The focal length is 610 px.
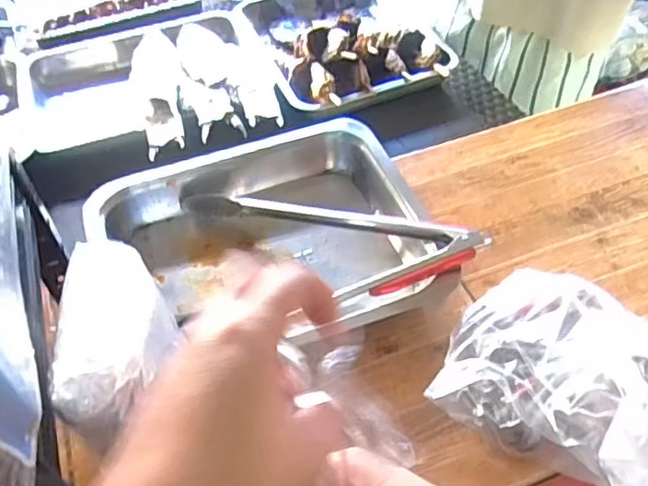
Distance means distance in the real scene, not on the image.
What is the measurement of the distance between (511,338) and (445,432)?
98 millimetres

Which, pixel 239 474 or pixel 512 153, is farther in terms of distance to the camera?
pixel 512 153

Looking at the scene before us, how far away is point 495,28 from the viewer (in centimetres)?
114.1

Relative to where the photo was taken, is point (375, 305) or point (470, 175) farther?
point (470, 175)

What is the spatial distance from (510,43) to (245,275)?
0.757 m

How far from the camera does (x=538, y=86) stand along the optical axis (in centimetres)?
114.6

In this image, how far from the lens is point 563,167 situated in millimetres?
758

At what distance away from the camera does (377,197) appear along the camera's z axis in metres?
0.694

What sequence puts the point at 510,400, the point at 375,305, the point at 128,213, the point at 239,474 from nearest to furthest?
the point at 239,474 < the point at 510,400 < the point at 375,305 < the point at 128,213

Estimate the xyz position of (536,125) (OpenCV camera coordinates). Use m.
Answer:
(0.281, -0.156, 0.816)

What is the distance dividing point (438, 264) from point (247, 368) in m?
0.381

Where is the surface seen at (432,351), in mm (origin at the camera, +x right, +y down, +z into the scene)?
(101, 102, 574)

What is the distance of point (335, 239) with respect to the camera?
26.66 inches

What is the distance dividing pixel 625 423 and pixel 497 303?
190 millimetres

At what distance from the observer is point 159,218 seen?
69.7cm

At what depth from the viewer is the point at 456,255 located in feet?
1.853

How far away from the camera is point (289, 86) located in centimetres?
101.1

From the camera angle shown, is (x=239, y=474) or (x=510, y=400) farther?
(x=510, y=400)

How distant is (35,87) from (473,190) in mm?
806

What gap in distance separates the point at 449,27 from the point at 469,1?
0.086 meters

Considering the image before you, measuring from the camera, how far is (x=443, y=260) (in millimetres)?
568

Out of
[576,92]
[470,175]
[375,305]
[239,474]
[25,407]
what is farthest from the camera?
[576,92]

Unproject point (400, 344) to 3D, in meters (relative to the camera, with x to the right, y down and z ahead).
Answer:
(0.073, 0.097, 0.583)
